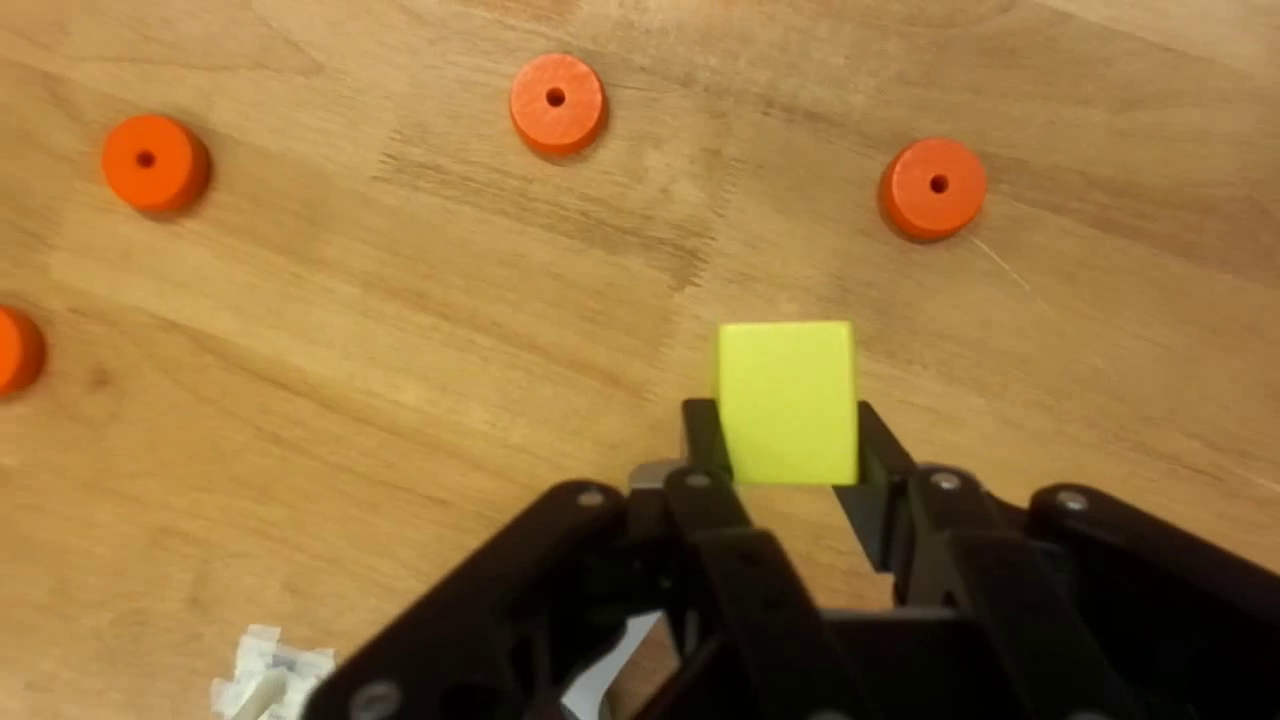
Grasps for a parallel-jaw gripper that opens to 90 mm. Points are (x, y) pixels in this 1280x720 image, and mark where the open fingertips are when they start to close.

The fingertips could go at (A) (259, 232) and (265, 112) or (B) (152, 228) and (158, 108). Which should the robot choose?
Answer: B

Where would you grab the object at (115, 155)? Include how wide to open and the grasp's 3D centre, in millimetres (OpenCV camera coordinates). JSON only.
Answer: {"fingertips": [[133, 234], [191, 98]], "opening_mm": 58, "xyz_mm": [-188, -77, 288]}

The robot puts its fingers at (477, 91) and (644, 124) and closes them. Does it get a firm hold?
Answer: Yes

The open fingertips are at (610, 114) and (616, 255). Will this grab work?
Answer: No

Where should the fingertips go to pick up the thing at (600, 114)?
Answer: [[486, 135], [631, 82]]

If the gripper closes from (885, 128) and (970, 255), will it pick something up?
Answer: Yes

